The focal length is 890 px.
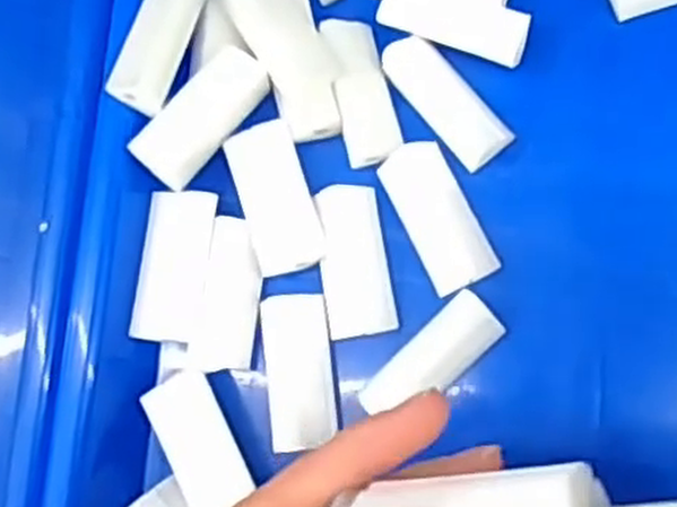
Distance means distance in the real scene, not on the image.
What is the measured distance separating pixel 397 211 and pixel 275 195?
3.8cm

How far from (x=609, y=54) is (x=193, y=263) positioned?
146mm

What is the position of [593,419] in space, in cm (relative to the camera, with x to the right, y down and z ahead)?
(7.5, 4.9, 26.0)

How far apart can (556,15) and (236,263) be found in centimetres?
12.9

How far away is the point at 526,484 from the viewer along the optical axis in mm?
166

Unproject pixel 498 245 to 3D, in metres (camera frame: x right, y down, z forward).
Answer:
(0.049, -0.002, 0.271)

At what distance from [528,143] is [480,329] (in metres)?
0.060

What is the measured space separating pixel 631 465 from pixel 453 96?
123 mm

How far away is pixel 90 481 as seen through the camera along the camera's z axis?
0.879 feet

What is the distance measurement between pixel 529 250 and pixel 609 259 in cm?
2.4

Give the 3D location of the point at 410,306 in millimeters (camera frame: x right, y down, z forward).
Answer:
(23, 16, 275)

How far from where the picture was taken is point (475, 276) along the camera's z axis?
0.271m

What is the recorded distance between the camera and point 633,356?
261 mm

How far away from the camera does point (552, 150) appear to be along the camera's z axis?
273 millimetres

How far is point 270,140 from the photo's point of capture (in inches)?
11.00

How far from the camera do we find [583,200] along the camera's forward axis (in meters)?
0.270

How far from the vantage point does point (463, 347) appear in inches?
10.43

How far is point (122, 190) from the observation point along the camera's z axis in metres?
0.275
